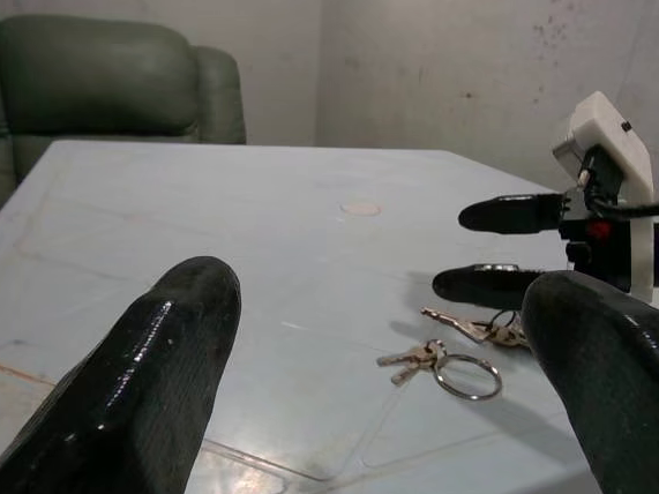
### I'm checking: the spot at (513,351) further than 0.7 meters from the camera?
No

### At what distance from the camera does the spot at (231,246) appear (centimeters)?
The depth is 43.4 centimeters.

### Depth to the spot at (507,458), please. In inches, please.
Roughly 9.0 inches.

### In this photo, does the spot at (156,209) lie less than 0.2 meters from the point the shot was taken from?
No

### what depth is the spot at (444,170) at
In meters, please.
Roughly 0.806 meters.

